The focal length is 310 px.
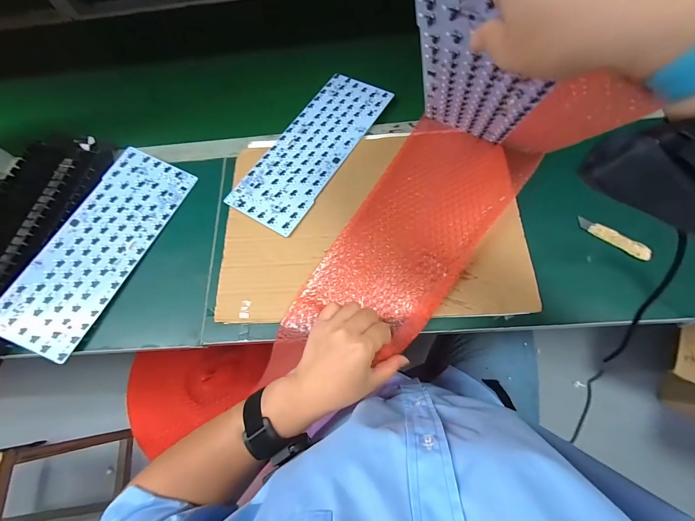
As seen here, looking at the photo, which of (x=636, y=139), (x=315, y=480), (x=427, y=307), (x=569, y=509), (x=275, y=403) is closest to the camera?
(x=636, y=139)

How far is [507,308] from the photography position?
1.255ft

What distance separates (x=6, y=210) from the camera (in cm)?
48.6

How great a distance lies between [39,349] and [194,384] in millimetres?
533

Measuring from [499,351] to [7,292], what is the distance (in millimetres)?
761

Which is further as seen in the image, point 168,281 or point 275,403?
point 168,281

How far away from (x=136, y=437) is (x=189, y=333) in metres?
0.735

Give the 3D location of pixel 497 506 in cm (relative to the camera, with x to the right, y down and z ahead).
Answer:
(9.2, 15.0, 18.7)

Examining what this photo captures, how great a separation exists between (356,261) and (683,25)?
32.5 centimetres

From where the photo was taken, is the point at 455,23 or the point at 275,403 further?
the point at 275,403

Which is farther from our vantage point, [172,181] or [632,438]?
[632,438]

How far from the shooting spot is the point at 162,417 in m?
0.855

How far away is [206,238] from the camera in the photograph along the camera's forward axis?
45.6 cm

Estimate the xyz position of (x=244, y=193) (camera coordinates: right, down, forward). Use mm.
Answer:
(-156, -102, 467)

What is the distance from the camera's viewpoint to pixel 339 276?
15.87 inches

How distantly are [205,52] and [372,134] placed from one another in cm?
52.5

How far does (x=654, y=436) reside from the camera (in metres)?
0.897

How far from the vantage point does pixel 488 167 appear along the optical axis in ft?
1.478

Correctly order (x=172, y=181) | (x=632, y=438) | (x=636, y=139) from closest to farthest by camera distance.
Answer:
(x=636, y=139)
(x=172, y=181)
(x=632, y=438)

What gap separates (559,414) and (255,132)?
4.212ft

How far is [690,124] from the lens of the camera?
143 millimetres

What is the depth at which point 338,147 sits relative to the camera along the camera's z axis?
1.589 ft

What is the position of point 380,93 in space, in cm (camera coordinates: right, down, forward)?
(5.7, -28.4, 52.3)
